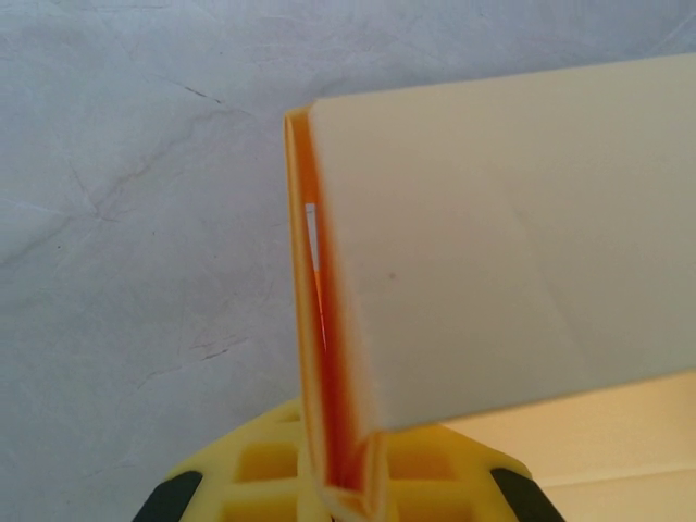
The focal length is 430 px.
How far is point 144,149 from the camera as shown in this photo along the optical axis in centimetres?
17.5

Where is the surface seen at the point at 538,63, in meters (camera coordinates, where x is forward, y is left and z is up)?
(0.224, -0.105, 0.105)

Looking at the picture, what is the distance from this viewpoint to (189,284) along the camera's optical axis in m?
0.159

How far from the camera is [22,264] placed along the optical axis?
15.3 cm

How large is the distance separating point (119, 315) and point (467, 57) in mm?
202

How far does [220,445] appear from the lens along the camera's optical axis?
7.0 centimetres

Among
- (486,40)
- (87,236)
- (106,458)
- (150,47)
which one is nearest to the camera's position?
(106,458)

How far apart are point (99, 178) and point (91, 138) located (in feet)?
0.063

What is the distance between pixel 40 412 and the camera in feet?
0.454

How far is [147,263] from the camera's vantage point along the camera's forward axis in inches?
6.28

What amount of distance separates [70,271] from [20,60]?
100mm

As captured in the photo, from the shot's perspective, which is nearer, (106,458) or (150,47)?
(106,458)

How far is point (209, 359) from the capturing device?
0.497ft

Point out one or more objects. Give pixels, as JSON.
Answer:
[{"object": "paper box", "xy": [326, 359]}]

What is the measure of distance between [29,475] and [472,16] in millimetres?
279

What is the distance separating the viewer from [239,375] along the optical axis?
0.496 feet

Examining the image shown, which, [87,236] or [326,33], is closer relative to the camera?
[87,236]

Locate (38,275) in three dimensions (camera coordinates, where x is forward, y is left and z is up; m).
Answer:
(0.152, 0.109, -0.005)
